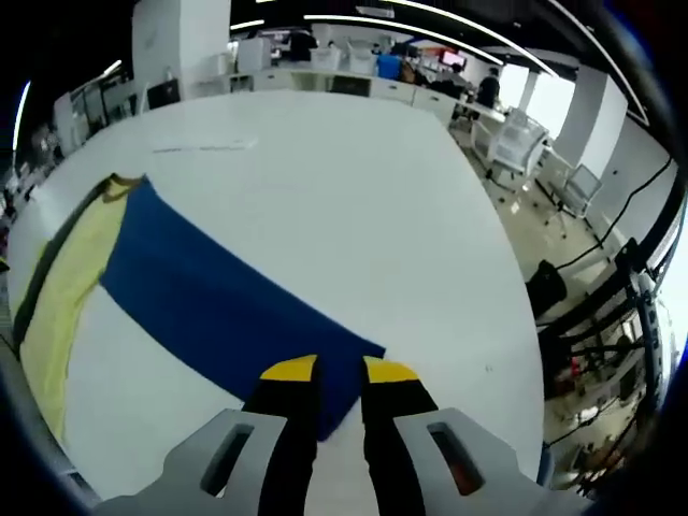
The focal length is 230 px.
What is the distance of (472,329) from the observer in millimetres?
178

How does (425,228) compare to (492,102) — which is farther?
(492,102)

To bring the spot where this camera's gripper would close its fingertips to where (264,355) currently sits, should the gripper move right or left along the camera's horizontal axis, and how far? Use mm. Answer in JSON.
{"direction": "left", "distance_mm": 66}

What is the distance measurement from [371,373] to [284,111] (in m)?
0.66

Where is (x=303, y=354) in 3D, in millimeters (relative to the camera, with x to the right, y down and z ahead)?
(-26, 70, 154)

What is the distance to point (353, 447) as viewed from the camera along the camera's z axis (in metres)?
0.11

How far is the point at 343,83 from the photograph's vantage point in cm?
237.7

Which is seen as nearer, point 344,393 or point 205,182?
point 344,393

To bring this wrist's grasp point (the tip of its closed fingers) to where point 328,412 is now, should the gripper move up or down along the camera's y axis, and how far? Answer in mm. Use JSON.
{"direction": "down", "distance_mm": 48}

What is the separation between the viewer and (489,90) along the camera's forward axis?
261.1cm

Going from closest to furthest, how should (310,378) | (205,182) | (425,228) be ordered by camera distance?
(310,378)
(425,228)
(205,182)

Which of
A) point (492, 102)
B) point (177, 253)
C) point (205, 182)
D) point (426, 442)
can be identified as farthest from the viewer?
point (492, 102)

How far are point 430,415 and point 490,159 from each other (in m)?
1.93

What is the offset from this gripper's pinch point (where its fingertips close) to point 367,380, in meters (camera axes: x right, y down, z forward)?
(0.000, -0.004, -0.041)

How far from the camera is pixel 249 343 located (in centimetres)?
15.4

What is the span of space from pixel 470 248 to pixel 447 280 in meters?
0.07

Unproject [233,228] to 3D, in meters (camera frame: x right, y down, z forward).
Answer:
(-0.115, -0.033, 0.229)

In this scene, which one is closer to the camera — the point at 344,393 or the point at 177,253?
the point at 344,393

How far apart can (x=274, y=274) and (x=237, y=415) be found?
0.15 m

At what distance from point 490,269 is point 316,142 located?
35.6 centimetres

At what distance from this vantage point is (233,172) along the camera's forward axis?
30.3 cm

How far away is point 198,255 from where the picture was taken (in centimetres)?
19.8

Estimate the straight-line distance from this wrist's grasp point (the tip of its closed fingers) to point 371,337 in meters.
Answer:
0.04

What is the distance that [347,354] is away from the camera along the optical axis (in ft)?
0.51

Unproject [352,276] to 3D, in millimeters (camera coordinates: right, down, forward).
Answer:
(11, 17, 205)

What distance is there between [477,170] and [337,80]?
2.17 metres

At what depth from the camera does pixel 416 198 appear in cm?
29.7
